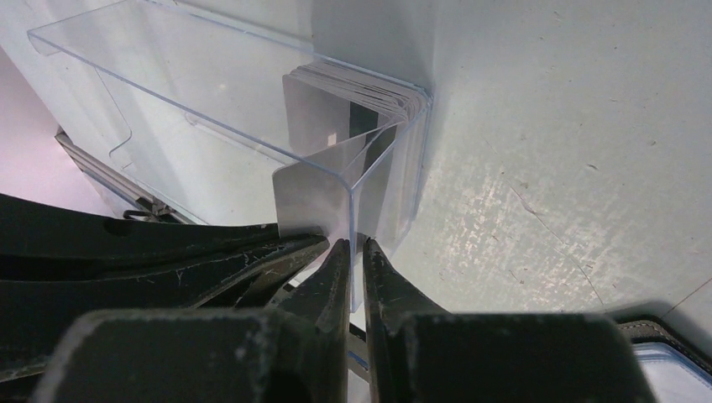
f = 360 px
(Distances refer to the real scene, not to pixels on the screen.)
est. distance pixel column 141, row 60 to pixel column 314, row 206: 21.6 cm
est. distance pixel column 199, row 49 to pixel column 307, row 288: 18.5 cm
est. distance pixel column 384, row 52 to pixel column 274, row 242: 8.8 cm
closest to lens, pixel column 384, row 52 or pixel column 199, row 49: Pixel column 384, row 52
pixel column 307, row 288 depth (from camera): 9.3 cm
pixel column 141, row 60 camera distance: 26.3 cm
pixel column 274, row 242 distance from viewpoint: 14.3 cm
